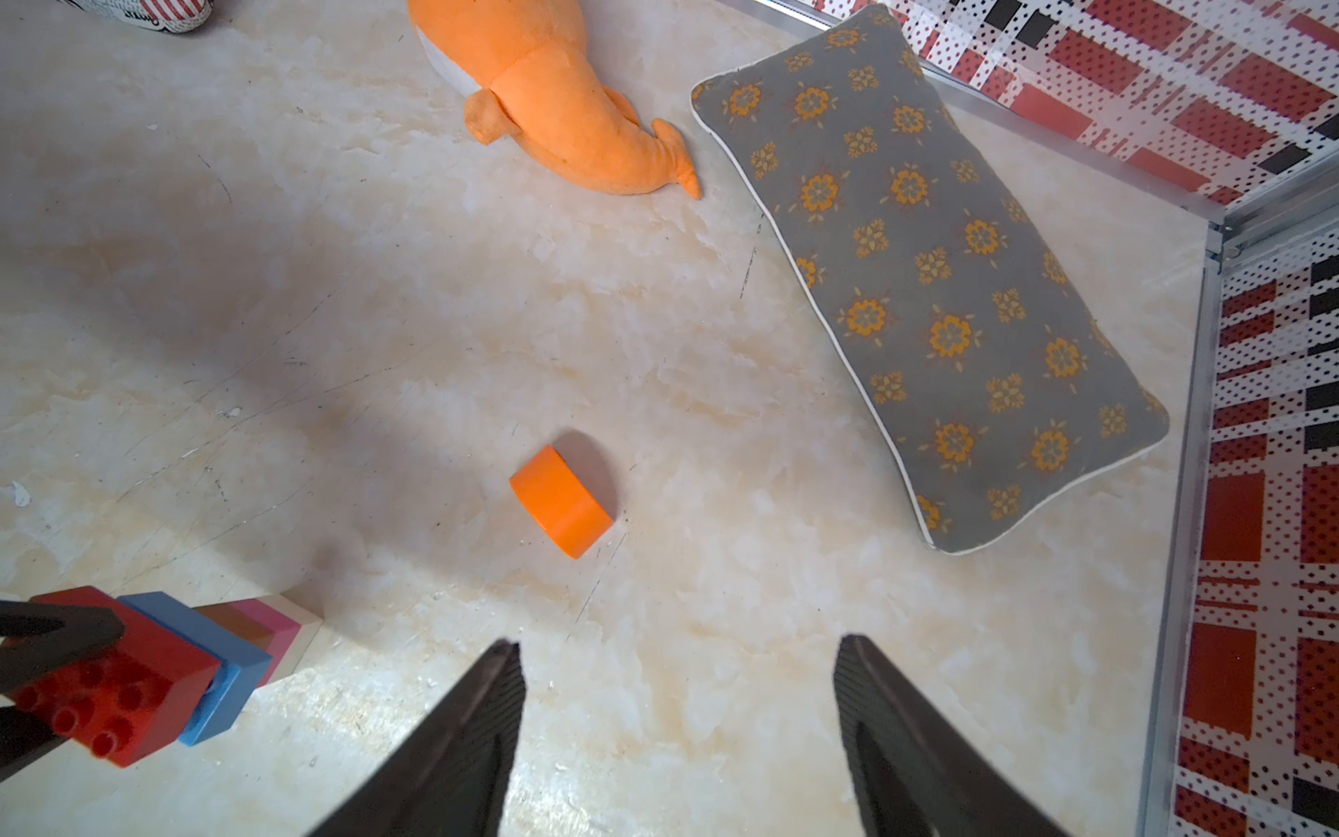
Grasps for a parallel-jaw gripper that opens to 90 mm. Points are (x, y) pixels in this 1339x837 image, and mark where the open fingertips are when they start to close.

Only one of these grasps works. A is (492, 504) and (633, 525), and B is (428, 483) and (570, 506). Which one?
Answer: A

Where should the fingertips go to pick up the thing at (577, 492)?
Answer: [[531, 536], [597, 472]]

